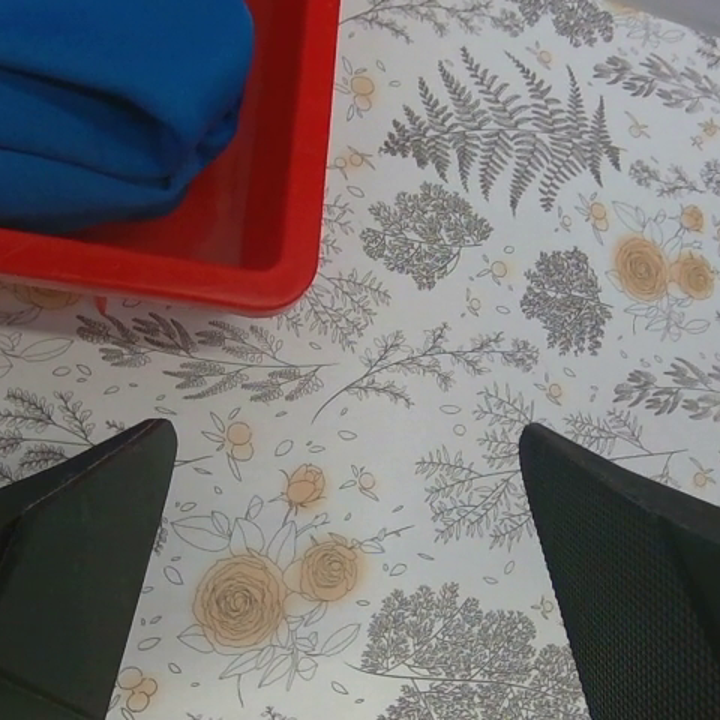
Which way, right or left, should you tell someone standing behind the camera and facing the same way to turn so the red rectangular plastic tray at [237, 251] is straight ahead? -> Left
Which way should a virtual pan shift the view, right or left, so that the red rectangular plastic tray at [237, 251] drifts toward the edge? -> Right
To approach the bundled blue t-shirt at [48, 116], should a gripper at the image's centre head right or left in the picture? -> Left
